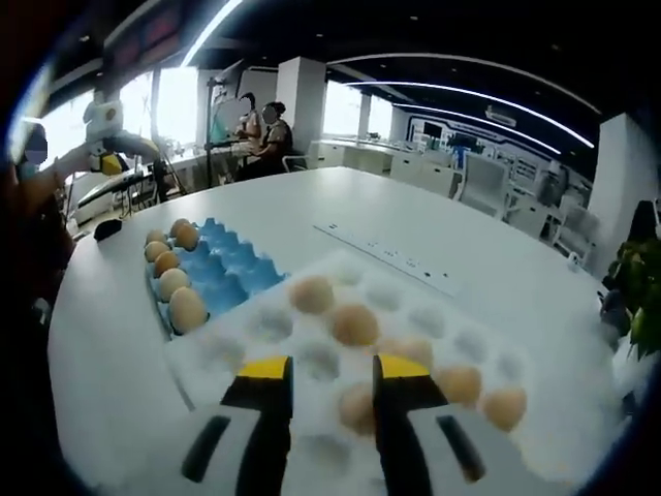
Counting objects from the left edge of the photo, would the brown egg seen at (311, 295) be counted before the white power strip?

yes

Splitting the image down the middle and listing items per half, on which half's list, left or right, does the blue egg tray seen at (225, 271) appear?

left

To bring the brown egg seen at (311, 295) into the middle of the view after focusing on the white power strip, should I tell the operator to pan left or right?

left

Would the camera flash's light be stronger by the time it reached the white power strip than at the brown egg seen at (311, 295)?

no

Compared with the brown egg seen at (311, 295), does the white power strip need the focus ring turned more toward infinity?

yes

